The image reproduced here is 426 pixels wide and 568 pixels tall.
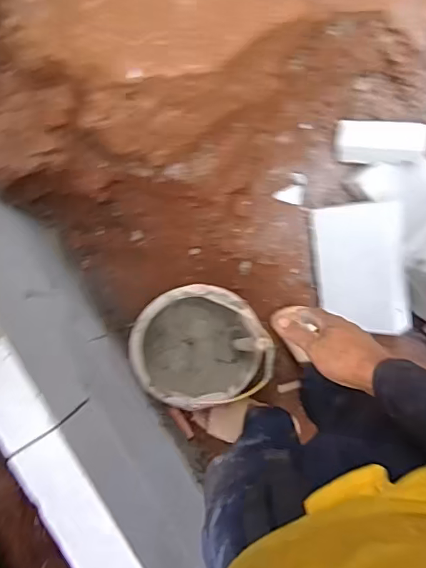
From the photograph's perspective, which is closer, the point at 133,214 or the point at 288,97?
the point at 288,97

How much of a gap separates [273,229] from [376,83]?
0.419 meters

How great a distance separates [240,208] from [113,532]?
79.6 centimetres

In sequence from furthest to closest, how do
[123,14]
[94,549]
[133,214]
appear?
[133,214] > [123,14] > [94,549]

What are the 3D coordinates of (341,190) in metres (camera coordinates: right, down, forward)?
(0.334, -0.244, 1.310)

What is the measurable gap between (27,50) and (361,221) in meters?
0.768

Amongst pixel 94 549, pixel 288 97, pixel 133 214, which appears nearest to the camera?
pixel 94 549

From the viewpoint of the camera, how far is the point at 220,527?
64.9cm

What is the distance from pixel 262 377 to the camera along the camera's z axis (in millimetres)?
1189

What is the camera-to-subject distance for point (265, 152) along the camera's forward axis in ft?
3.880

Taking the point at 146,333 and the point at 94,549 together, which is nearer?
the point at 94,549

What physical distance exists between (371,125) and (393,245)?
0.310 m

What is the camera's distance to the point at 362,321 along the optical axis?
119.9 cm

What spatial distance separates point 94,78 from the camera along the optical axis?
871 millimetres

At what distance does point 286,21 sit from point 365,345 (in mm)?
658

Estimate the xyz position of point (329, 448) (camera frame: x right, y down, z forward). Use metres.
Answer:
(0.141, 0.199, 0.609)

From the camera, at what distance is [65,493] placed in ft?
2.124

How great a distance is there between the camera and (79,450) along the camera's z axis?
2.254 ft

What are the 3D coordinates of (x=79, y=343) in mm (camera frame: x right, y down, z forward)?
(-257, 115, 963)

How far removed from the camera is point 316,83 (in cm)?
120.7

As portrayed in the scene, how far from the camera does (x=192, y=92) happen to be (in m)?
0.888

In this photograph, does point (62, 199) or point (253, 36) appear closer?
point (253, 36)

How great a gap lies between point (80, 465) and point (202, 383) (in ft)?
2.196
